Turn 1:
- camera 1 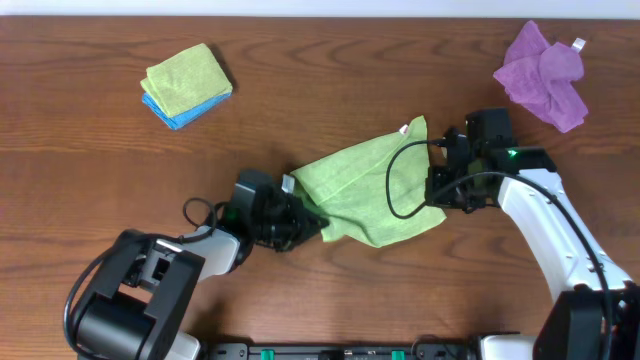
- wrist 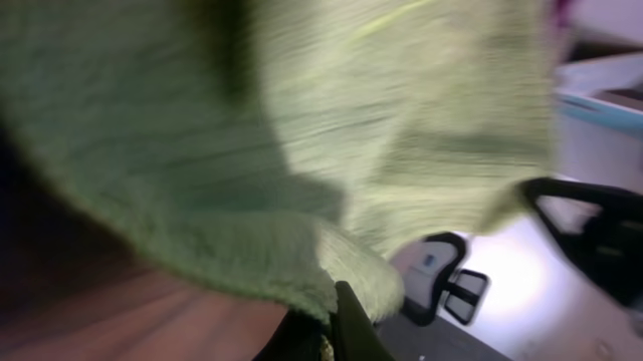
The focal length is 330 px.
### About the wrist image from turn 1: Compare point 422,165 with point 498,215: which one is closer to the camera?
Point 422,165.

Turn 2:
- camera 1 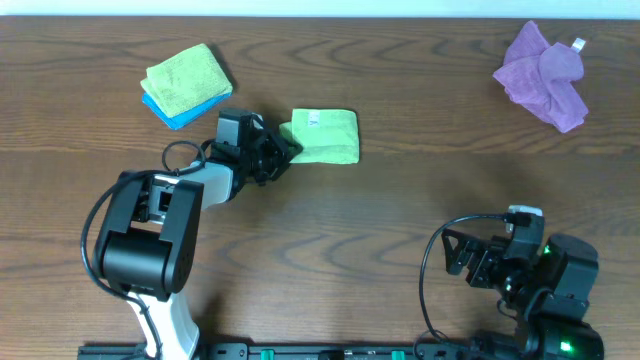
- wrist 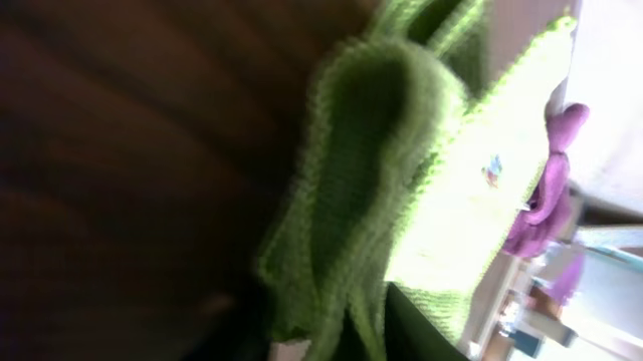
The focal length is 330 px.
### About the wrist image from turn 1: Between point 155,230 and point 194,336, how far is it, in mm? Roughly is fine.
Approx. 57 millimetres.

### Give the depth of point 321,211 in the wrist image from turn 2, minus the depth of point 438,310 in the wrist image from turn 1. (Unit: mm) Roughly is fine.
-1618 millimetres.

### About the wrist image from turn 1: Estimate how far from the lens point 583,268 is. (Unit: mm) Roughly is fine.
Approx. 213 millimetres.

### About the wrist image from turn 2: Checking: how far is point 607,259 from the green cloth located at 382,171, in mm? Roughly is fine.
Approx. 2868 millimetres.

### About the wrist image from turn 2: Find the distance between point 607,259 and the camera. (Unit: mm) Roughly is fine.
Approx. 2165 millimetres.

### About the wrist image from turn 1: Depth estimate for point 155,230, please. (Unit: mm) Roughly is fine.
Approx. 78 millimetres.

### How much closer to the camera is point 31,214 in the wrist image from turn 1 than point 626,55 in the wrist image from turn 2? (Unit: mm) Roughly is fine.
415 millimetres.

